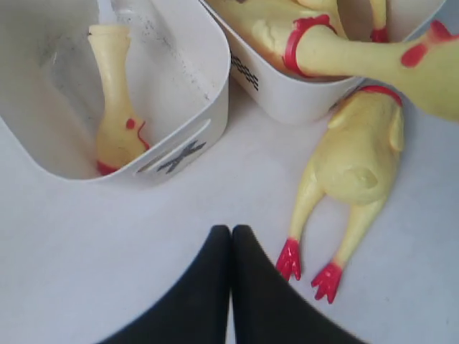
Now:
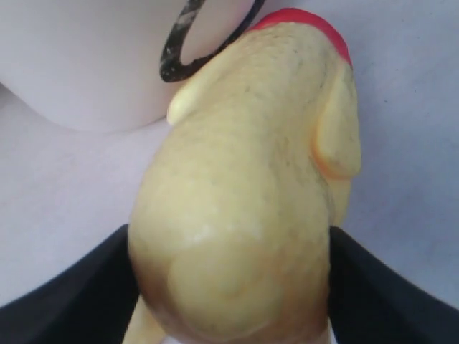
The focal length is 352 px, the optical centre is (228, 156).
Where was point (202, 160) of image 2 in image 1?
[352, 143]
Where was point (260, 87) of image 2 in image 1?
[369, 120]
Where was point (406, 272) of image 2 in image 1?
[419, 189]
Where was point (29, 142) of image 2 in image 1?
[262, 127]
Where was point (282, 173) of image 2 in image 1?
[375, 148]
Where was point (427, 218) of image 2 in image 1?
[432, 168]
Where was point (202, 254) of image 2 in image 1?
[353, 167]
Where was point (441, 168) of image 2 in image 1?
[443, 147]
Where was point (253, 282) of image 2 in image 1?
[366, 175]
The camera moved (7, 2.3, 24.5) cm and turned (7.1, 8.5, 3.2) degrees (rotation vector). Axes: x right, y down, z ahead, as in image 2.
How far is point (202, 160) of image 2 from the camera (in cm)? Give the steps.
In image 1: (352, 143)
Lens distortion: small
With the camera's turn undone = (352, 143) rotated by (-7.1, -8.5, -3.2) degrees = (296, 181)
Parallax in x = 296 - 202 = 94 px
Pixels from centre = 296 - 228 = 68 px
Depth = (focal length * move right - pixels from centre * move ahead) / parallax = (352 * 7 - 68 * 24.5) / 94 = (2464 - 1666) / 94 = 798 / 94 = 8.5 cm
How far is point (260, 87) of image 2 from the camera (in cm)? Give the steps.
In image 1: (369, 120)
Lens distortion: small
With the camera's turn undone = (369, 120) rotated by (-7.1, -8.5, -3.2) degrees = (310, 158)
Parallax in y = 158 - 87 = 71 px
Pixels from centre = 158 - 156 = 2 px
Depth = (focal length * move down - pixels from centre * move ahead) / parallax = (352 * 2.3 - 2 * 24.5) / 71 = (809.6 - 49) / 71 = 760.6 / 71 = 10.7 cm
